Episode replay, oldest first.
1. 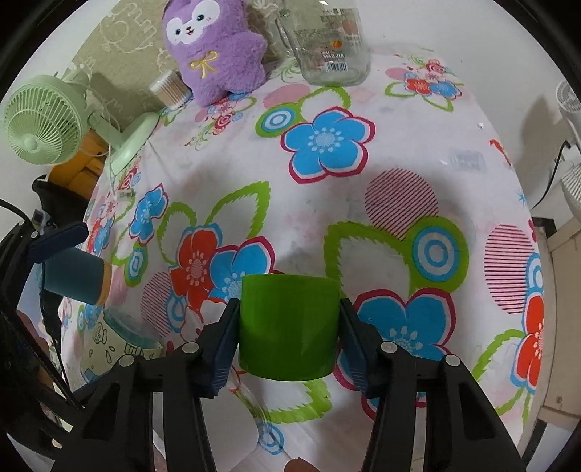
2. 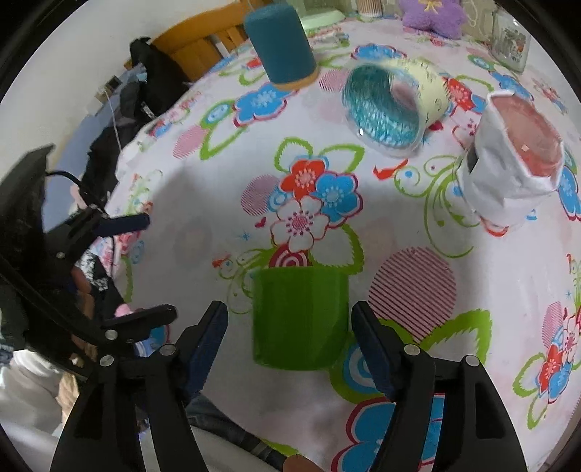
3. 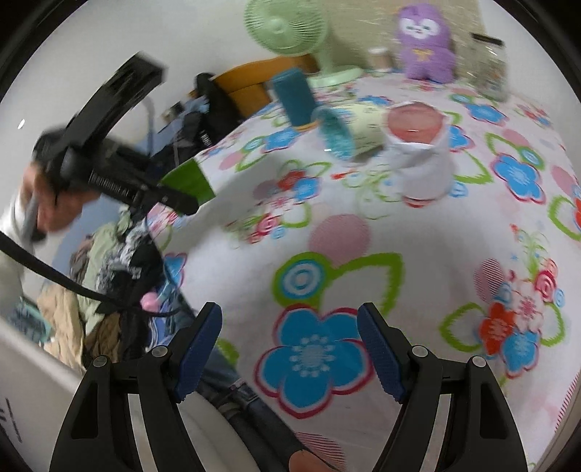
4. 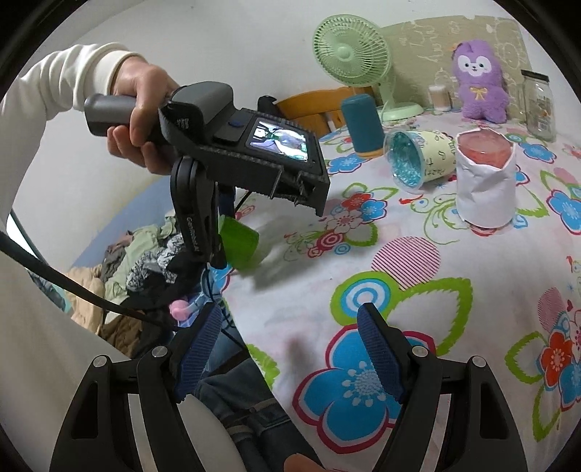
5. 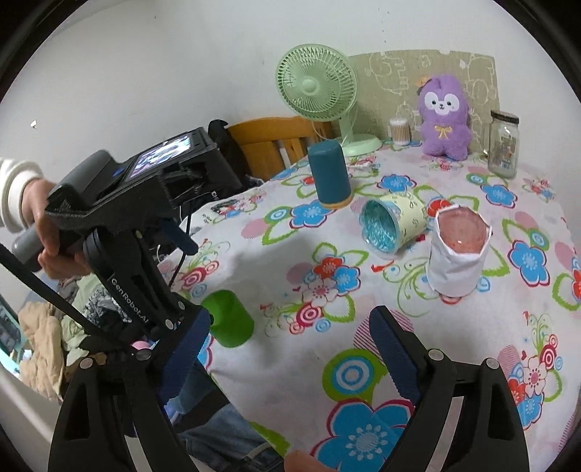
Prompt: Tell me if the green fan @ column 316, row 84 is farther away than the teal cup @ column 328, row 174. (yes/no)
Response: Yes.

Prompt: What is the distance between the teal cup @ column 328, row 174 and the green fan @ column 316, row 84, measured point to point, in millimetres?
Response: 270

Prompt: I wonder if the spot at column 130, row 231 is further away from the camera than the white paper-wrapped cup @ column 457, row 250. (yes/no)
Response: No.

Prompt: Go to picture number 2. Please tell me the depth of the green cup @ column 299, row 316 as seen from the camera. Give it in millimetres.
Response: 92

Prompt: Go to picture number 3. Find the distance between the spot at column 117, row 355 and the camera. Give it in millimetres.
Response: 543

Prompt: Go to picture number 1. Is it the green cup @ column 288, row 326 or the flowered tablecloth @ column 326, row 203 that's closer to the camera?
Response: green cup

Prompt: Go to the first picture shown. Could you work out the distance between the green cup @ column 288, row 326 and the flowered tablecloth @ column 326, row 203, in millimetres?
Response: 98

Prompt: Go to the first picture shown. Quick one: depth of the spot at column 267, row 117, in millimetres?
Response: 212

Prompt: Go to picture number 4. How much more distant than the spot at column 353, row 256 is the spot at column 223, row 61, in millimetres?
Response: 789

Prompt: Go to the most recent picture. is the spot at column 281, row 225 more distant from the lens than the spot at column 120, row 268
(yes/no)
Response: Yes.

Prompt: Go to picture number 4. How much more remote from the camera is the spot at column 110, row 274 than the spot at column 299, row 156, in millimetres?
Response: 761

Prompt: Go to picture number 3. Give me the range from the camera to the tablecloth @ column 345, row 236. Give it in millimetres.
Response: 194

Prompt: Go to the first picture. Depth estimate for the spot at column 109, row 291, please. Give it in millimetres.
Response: 217

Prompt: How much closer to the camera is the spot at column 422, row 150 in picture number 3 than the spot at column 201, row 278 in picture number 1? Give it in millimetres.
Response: 35

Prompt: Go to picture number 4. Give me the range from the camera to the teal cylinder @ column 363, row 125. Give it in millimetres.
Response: 307

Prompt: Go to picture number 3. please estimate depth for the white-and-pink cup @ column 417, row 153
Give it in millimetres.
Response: 138

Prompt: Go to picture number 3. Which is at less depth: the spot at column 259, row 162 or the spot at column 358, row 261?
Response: spot at column 358, row 261

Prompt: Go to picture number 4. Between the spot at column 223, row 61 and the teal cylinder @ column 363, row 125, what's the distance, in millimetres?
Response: 1300

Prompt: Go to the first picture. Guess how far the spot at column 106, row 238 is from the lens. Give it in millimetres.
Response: 260

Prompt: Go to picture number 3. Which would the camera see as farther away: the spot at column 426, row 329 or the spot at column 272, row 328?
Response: spot at column 272, row 328

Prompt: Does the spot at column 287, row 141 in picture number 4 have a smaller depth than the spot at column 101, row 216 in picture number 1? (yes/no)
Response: Yes.

